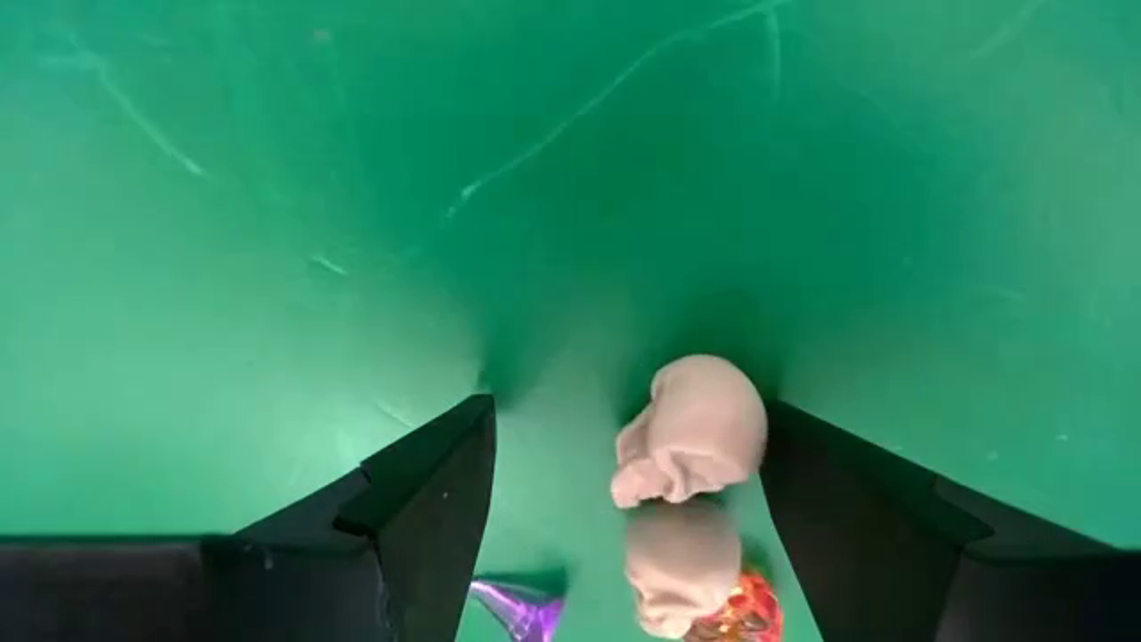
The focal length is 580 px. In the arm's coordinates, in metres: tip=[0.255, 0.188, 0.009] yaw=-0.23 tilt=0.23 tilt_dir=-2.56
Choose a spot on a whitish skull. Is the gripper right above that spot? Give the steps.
Whitish skull: at (696, 428)
Where the gripper would land: (630, 422)
Offset right in the picture: about 0.010 m
Offset up in the picture: about 0.013 m
Picture right, in the arm's axes = (cos(yaw), sin(yaw)) = (cos(-0.23), sin(-0.23)) = (0.974, -0.228)
Picture up, in the arm's axes = (-sin(yaw), cos(yaw)) = (0.228, 0.974)
Move = offset right * picture right + offset up * picture up = 0.010 * (0.974, -0.228) + 0.013 * (0.228, 0.974) = (0.013, 0.010) m
Goal = tip + move = (0.255, 0.188) + (0.013, 0.010) = (0.268, 0.198) m
Distance to move = sqrt(0.013^2 + 0.010^2) = 0.016 m
Lined up (within 0.02 m)? 0.016 < 0.02, so yes
